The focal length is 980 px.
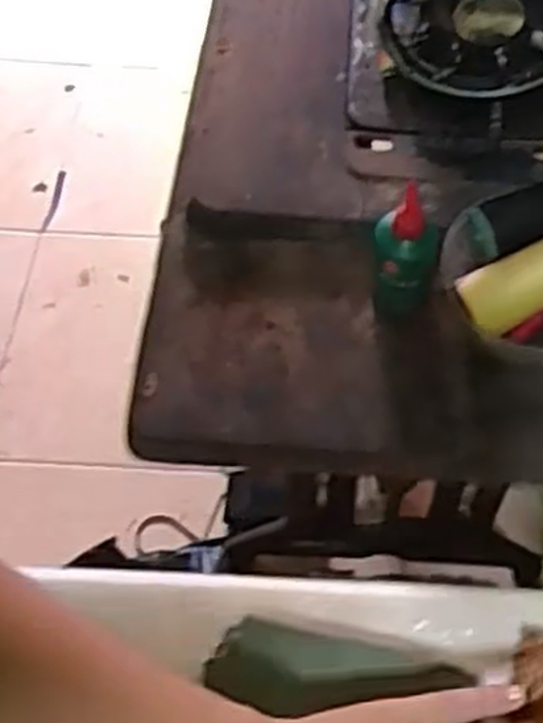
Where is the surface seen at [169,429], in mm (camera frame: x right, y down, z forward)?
(-64, 42, 646)

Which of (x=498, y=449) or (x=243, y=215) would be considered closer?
(x=498, y=449)

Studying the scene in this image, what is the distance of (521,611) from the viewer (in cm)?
56.6

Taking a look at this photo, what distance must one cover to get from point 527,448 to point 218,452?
19.7 cm

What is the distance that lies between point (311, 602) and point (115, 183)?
119.3cm

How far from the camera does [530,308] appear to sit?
619 mm

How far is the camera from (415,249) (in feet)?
2.014

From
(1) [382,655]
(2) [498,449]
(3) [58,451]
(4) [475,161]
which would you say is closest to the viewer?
(1) [382,655]

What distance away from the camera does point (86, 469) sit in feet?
4.620

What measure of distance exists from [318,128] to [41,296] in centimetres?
89.9

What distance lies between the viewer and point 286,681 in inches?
20.58

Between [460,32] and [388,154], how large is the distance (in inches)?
5.42

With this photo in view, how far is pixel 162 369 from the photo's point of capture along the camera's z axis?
0.660 meters

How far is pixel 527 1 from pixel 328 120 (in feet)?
0.660

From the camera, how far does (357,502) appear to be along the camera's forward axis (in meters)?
1.332

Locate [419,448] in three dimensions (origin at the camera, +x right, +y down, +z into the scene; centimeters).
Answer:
(9.6, 5.5, 64.0)

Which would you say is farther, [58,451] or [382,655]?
[58,451]

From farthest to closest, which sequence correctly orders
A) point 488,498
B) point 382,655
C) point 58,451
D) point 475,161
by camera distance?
1. point 58,451
2. point 488,498
3. point 475,161
4. point 382,655

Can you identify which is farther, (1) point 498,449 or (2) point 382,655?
(1) point 498,449

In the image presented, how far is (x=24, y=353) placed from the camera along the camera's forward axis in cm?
154.8

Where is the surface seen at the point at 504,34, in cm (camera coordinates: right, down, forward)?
(14.9, -21.0, 60.3)

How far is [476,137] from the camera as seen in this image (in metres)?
0.722

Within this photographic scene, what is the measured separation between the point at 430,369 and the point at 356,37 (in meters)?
0.299
